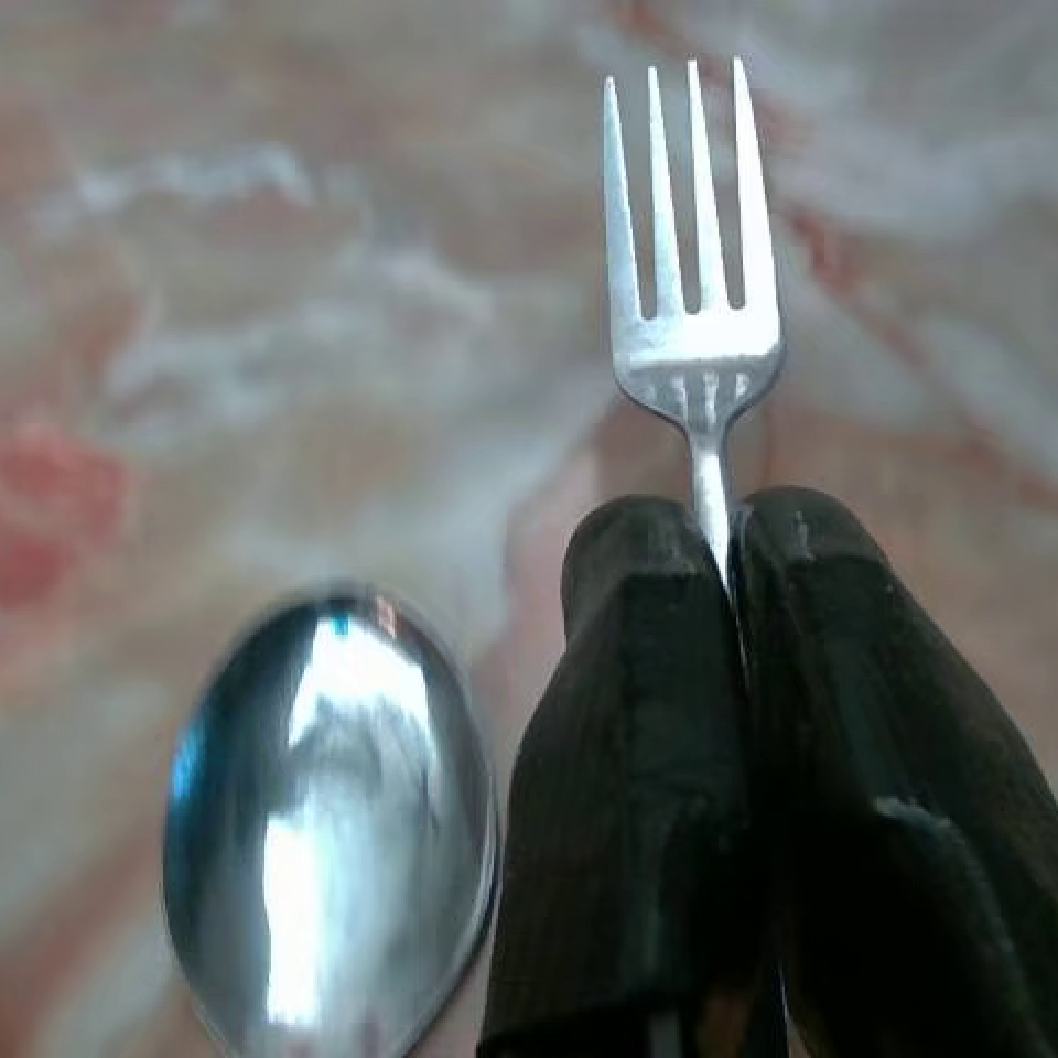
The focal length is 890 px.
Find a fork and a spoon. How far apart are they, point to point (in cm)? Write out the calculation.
Fork: pixel (697, 364), depth ≈ 12.9 cm
Spoon: pixel (329, 810), depth ≈ 10.6 cm
Offset in the image plane ≈ 7.4 cm
Depth offset = 12.9 − 10.6 = 2.3 cm
Distance = √(offset in the image plane² + depth offset²) = √(7.4² + 2.3²) = 7.7 cm
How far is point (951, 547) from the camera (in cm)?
15.3
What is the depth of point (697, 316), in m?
0.132
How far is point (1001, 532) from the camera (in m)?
0.155
